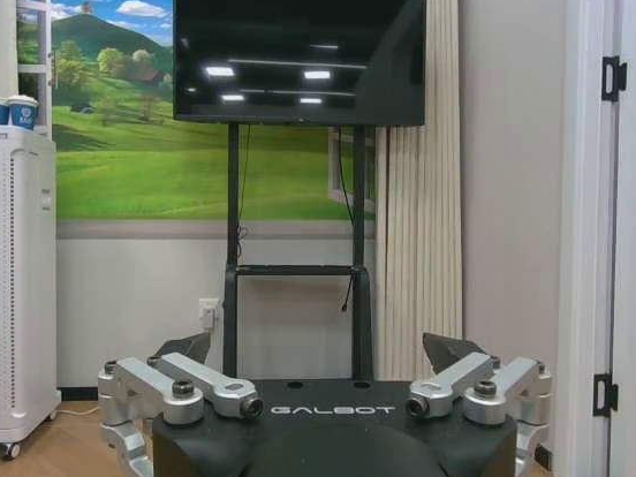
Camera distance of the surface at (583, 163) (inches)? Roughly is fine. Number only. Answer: 52
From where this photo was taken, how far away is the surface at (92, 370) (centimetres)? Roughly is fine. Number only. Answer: 177
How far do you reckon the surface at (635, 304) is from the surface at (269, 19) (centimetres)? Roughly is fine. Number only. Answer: 153
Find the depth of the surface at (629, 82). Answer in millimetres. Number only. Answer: 1308
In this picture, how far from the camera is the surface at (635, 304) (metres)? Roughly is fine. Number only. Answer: 1.33
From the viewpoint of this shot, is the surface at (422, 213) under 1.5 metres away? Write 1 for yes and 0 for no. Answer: 0
